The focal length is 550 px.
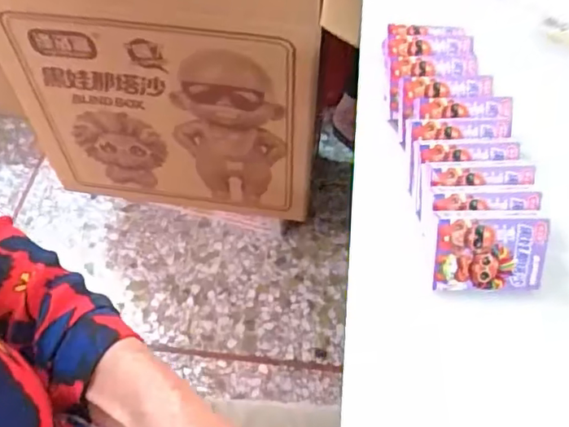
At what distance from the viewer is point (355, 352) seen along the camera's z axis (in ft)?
1.684

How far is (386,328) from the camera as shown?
519 millimetres

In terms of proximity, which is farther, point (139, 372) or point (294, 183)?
point (294, 183)

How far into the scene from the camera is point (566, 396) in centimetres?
45.1

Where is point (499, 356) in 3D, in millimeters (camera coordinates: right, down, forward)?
(184, 122, 483)

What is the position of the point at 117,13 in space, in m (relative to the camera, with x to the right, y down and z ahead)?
(-0.232, -0.278, 0.757)

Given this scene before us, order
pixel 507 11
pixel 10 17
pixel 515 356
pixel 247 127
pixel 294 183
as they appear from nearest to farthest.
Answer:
pixel 515 356 → pixel 507 11 → pixel 10 17 → pixel 247 127 → pixel 294 183

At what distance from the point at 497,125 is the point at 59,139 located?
0.799 meters

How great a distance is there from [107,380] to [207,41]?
60.4 centimetres

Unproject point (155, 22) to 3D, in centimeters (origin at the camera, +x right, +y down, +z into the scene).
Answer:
(-18.0, -26.6, 76.0)

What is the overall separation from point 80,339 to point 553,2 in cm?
65.4

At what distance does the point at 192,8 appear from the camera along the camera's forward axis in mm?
731

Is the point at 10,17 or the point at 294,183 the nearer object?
the point at 10,17

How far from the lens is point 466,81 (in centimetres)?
56.0

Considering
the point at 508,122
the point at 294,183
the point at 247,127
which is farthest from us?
the point at 294,183

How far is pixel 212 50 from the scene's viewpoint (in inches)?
30.87

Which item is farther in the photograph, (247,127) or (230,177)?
(230,177)

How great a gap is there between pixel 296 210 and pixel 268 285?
0.671 ft

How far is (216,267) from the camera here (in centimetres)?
121.4

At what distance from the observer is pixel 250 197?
107.8cm

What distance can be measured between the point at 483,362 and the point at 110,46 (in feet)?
2.153

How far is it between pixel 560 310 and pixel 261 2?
490 millimetres

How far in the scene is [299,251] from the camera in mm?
1250
